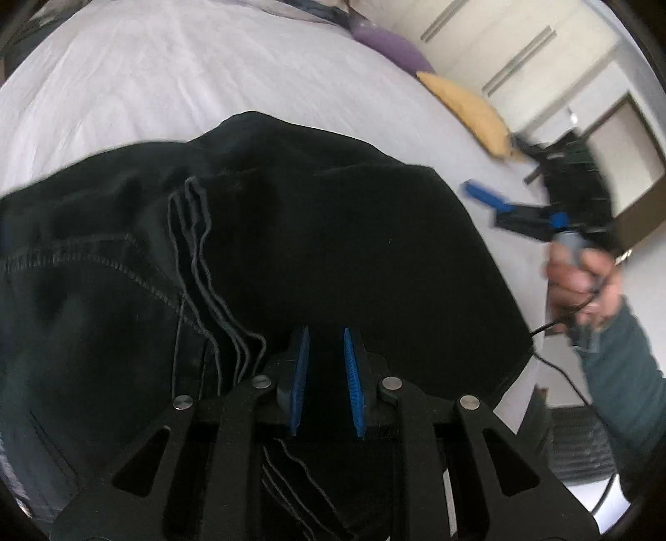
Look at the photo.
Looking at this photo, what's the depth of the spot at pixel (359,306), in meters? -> About 0.149 m
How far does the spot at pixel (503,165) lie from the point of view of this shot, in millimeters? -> About 668 mm
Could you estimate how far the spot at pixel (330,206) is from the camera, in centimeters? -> About 16.4 cm
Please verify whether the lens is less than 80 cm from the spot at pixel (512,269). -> Yes
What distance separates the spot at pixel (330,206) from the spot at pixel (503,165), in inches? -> About 33.2 in
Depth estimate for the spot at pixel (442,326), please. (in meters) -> About 0.171 m
